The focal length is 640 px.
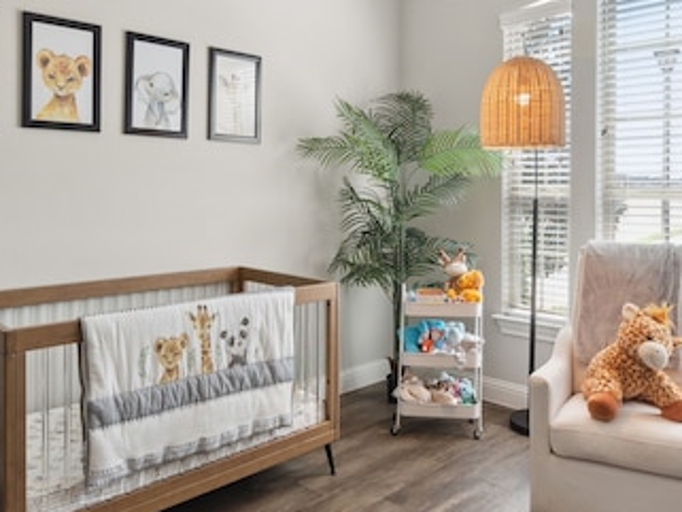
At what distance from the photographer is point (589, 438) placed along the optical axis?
2291 millimetres

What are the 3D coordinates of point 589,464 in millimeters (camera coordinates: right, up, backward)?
(861, -707, -2315)

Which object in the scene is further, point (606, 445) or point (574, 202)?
point (574, 202)

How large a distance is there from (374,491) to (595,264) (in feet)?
4.38

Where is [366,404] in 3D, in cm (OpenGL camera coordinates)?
(15, -82, -375)

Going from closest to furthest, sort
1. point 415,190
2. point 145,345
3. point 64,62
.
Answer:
point 145,345
point 64,62
point 415,190

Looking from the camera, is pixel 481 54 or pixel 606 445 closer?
pixel 606 445

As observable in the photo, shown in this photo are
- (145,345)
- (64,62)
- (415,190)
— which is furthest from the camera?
(415,190)

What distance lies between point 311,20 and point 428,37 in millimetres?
839

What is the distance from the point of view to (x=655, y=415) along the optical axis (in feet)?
7.74

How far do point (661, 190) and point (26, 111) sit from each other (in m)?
2.86

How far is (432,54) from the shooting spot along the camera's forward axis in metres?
3.94

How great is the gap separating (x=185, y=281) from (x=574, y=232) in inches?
77.9

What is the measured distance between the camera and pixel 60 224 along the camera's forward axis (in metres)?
2.63

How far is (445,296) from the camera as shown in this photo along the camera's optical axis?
3.32 meters

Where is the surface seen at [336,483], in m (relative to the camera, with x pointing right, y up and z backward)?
(-0.02, -0.93, -2.80)

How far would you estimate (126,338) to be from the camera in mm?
2065

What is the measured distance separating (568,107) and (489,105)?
540mm

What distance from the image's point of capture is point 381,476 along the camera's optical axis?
285cm

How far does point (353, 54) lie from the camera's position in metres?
3.79

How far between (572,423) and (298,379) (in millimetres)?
1335

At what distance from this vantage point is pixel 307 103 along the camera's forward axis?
3.55 meters

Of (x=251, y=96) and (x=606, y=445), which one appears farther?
(x=251, y=96)
